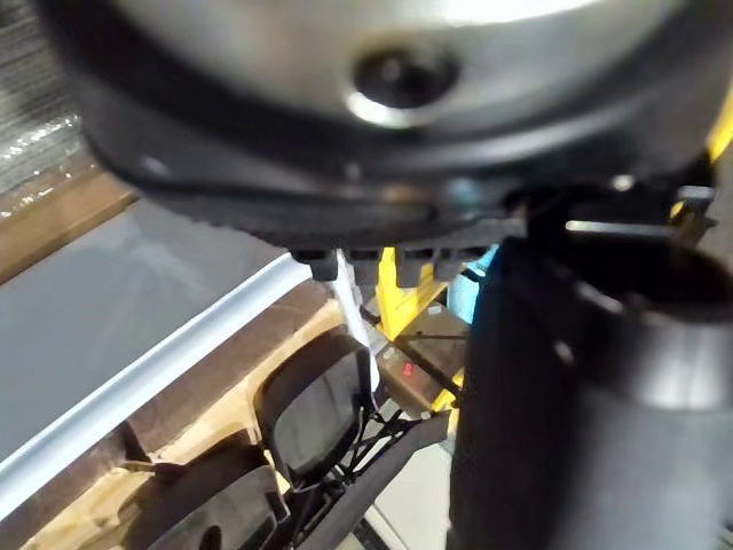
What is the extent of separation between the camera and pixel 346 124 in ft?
0.156

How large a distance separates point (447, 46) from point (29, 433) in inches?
15.27

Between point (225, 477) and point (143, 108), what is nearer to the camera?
point (143, 108)

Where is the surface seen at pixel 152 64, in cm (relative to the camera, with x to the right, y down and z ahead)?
(-3.0, -3.1, 4.5)

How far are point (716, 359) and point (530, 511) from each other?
35mm

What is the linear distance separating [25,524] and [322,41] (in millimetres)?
442

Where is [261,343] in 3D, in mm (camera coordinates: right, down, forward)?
(-130, 49, 367)

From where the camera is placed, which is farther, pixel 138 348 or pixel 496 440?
pixel 138 348

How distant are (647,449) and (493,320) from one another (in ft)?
0.086

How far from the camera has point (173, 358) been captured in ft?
0.948

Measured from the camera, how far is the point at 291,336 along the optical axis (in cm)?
38.0

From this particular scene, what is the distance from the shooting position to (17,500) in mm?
251

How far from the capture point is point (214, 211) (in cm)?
6.1

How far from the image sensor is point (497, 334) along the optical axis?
0.058 metres

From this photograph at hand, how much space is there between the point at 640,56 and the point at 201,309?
1.092 ft

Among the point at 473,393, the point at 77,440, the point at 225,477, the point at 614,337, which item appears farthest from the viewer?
the point at 225,477

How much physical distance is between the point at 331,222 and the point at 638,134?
0.049m

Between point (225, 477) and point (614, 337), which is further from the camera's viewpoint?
point (225, 477)

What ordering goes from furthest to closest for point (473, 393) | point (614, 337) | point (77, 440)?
point (77, 440) > point (473, 393) > point (614, 337)

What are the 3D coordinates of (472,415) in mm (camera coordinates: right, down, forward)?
(17, 22, 65)

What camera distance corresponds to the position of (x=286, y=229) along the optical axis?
0.229 ft

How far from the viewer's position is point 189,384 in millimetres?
338

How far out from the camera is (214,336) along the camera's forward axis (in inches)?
11.80
